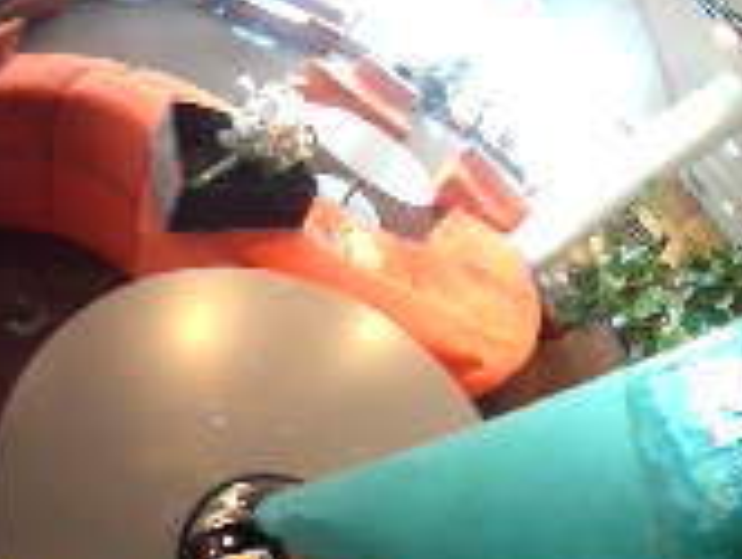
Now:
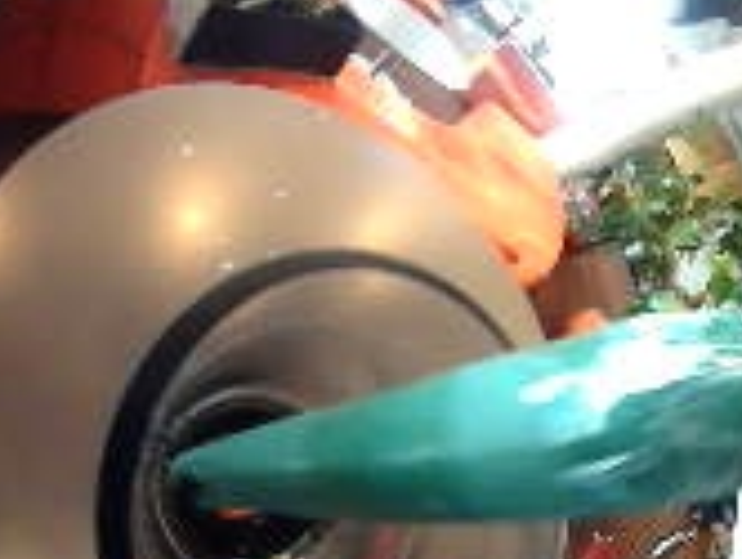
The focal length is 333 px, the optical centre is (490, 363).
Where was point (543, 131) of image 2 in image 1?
[510, 227]
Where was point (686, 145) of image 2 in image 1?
[648, 210]
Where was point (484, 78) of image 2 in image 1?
[452, 184]
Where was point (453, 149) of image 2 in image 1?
[421, 268]
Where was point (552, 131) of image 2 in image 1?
[519, 225]
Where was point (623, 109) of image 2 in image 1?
[580, 194]
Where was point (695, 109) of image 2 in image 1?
[645, 180]
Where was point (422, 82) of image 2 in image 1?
[391, 202]
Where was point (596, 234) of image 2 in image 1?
[574, 315]
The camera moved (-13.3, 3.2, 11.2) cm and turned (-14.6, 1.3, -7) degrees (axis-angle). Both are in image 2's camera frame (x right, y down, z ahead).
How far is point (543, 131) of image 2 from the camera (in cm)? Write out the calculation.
Match in image 1: (510, 227)
Lens distortion: too large to triangulate
Estimated depth ~ 274.8 cm
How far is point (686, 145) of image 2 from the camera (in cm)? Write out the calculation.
Match in image 1: (648, 210)
Lens distortion: too large to triangulate
Estimated depth ~ 413.1 cm
